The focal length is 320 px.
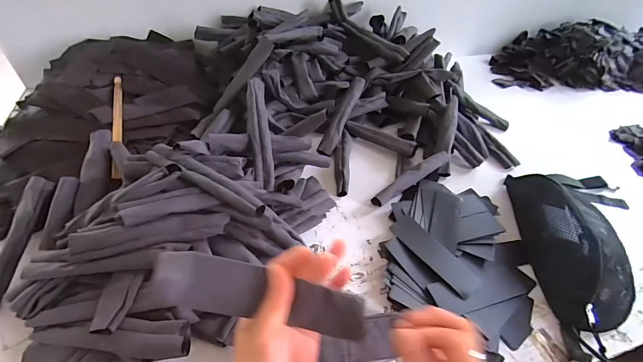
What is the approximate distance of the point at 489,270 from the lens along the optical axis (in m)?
0.50

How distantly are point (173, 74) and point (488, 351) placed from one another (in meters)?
0.77

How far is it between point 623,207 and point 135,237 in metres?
0.85

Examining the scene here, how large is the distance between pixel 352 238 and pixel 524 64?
0.86m

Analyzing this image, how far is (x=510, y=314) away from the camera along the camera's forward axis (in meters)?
0.45

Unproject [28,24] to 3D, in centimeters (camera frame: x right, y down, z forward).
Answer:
(-67.8, -36.2, 74.1)

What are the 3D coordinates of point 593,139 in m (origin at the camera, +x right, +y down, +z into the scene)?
(0.694, -0.107, 0.815)

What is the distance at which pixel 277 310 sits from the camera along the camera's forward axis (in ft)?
0.89

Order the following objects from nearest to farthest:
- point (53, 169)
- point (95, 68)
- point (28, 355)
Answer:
point (28, 355) → point (53, 169) → point (95, 68)

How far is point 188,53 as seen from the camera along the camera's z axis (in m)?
0.77

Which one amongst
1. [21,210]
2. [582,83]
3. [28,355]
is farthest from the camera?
[582,83]

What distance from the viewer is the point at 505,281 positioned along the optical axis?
1.615 feet

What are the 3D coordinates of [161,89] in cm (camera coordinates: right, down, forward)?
(-33.9, -19.3, 67.6)

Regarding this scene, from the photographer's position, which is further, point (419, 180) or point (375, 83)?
point (375, 83)

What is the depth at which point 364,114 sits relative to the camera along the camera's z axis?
2.461 ft

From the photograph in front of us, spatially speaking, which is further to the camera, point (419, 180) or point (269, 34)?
point (269, 34)

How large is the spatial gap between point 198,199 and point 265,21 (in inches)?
19.63

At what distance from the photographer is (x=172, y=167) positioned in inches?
16.80

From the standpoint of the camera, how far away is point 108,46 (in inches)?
27.70

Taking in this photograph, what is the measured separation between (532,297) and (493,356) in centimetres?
13.3

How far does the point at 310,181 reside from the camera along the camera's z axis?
0.57 m

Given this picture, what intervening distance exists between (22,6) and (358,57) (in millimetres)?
773

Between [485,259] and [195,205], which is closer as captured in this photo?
[195,205]
